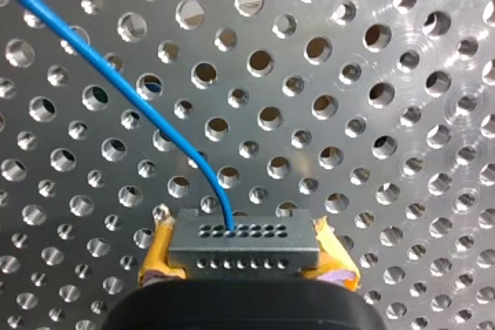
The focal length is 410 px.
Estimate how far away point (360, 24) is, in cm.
14.0
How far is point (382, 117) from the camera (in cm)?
15.3
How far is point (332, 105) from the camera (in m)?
0.16
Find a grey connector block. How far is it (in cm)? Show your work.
Location: (270, 249)
Opposite edges: (171, 244), (316, 244)
Apparent size = 316 - 171 = 145 px
True size ≈ 3.9 cm
Distance = focal length × true size / apparent size = 410 × 3.9 / 145 = 11.0 cm
